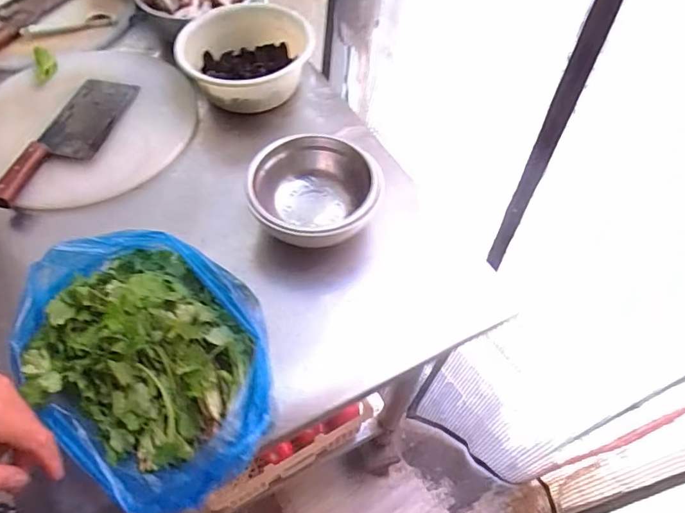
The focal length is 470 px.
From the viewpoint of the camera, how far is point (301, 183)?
26.88 inches

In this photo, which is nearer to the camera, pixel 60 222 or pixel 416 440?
pixel 60 222

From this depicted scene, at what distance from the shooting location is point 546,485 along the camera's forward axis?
1265mm

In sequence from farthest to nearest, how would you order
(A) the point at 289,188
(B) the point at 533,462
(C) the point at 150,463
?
(B) the point at 533,462, (A) the point at 289,188, (C) the point at 150,463

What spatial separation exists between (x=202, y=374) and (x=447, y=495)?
1066 mm

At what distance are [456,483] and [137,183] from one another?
1.126 m

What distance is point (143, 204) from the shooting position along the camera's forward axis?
2.262ft

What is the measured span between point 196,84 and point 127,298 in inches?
15.40

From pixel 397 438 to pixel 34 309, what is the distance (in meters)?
1.046

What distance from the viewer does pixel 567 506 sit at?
1.199 m

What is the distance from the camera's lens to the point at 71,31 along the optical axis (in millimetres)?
933

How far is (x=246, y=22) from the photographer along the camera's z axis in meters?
0.802

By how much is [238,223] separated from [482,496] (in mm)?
1069

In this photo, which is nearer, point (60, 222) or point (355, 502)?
point (60, 222)

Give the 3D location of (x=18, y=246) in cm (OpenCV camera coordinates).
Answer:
(-46.7, -1.4, 66.5)

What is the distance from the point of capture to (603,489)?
1.054 metres

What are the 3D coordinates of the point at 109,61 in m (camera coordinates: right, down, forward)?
(-0.439, -0.368, 0.869)

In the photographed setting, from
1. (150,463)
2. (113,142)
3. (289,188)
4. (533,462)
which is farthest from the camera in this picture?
(533,462)

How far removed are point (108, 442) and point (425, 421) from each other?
105.6 centimetres

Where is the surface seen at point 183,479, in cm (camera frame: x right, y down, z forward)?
(-14.4, 20.1, 42.6)

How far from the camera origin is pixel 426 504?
1.282m

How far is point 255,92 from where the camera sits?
734 mm

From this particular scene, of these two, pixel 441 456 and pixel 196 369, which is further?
pixel 441 456
